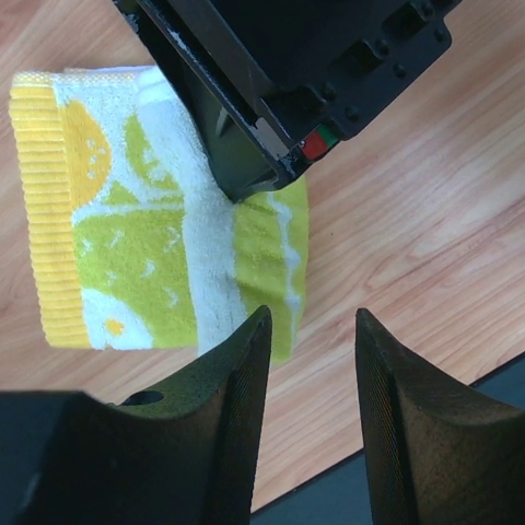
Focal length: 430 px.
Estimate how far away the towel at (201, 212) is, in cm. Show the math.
Actual size ≈ 12.1 cm
Opposite edges: (26, 205), (307, 217)
Size in pixels = √((307 - 26)² + (217 - 205)²) = 281 px
Depth = focal length · actual size / size in pixels = 430 · 12.1 / 281 = 18.5 cm
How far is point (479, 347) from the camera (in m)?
0.213
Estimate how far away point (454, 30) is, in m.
0.178
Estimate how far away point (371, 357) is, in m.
0.107
